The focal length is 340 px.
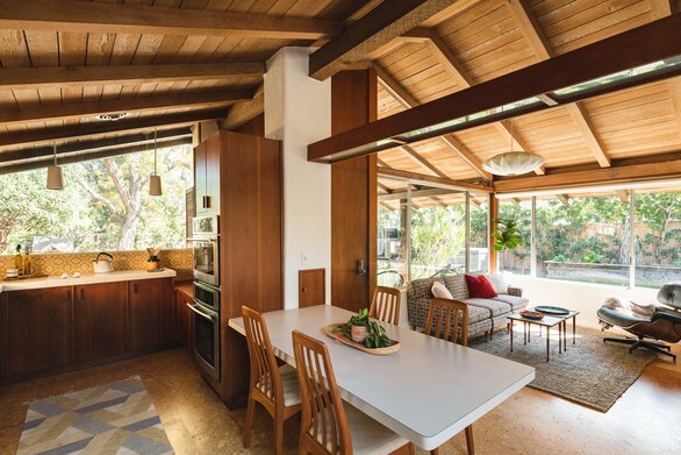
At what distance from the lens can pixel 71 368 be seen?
138 inches

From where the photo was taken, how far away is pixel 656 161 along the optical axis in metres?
4.68

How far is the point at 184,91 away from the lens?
3.49 m

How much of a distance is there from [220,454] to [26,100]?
313cm

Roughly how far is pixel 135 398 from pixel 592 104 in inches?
232

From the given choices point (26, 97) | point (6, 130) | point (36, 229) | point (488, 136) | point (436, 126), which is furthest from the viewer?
point (488, 136)

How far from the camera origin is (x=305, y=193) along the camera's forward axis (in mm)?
3246

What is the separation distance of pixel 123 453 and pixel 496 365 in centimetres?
241

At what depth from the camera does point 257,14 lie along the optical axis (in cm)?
244

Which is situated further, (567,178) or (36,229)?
(567,178)

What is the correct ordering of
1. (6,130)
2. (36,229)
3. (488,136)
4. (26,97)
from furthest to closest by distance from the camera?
(488,136), (36,229), (6,130), (26,97)

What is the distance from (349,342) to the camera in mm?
2093

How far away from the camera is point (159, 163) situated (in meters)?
6.34

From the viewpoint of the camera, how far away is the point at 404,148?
5.19 meters

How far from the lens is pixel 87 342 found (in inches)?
140

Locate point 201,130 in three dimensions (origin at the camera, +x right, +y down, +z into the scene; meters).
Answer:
(-1.90, -1.32, 4.63)

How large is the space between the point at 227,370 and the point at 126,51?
2578 mm

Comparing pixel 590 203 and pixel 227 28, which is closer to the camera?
pixel 227 28

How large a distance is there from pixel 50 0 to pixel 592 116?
5452 mm

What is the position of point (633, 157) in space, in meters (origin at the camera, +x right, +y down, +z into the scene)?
(4.24, -1.01, 4.91)

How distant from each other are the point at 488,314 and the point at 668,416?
1981 mm

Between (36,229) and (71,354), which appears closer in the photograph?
(71,354)

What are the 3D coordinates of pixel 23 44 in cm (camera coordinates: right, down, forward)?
(-199, -114, 213)
